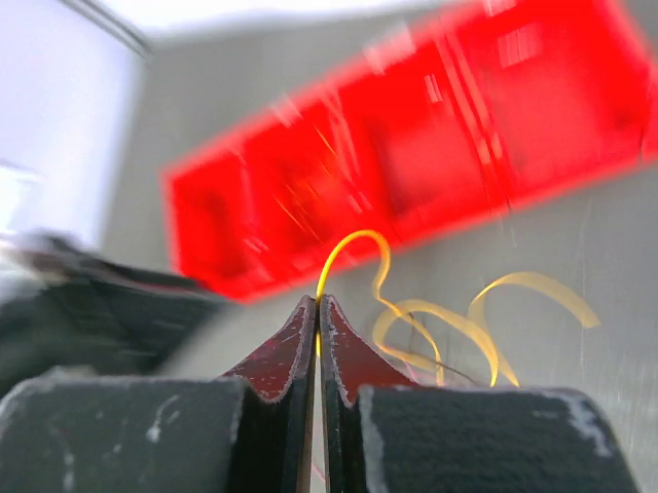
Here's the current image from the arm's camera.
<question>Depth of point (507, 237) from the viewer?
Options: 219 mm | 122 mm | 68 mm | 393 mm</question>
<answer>393 mm</answer>
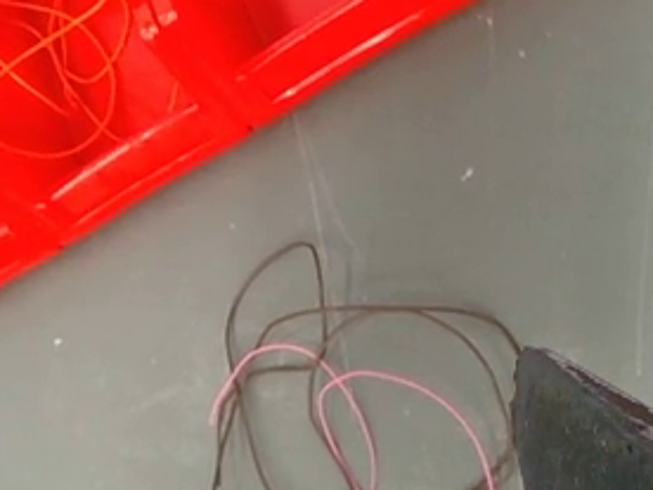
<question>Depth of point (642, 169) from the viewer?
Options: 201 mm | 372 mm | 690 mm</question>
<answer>372 mm</answer>
